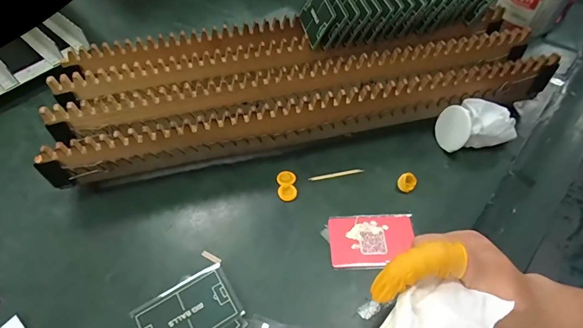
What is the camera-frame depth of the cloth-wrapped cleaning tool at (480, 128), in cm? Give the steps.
Opposite edges: (434, 132), (515, 120)
Actual size parallel to the image plane ≈ 9.7 cm
Size in the image = √((515 - 434)² + (132 - 120)²) = 82 px
Focal length ≈ 360 px
Distance = focal length × actual size / size in the image = 360 × 9.7 / 82 = 42.6 cm
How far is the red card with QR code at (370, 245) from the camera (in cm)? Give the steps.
Opposite edges: (328, 241), (414, 238)
Actual size parallel to the image plane ≈ 8.7 cm
Size in the image = √((414 - 328)² + (241 - 238)²) = 86 px
Distance = focal length × actual size / size in the image = 360 × 8.7 / 86 = 36.4 cm
